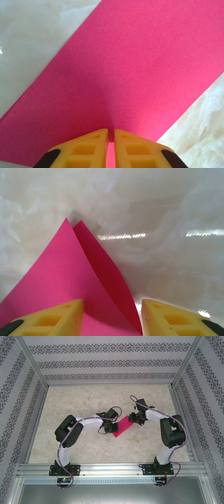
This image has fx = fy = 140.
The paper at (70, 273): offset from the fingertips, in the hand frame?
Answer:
Left 0.034 m / up 0.010 m / forward 0.024 m.
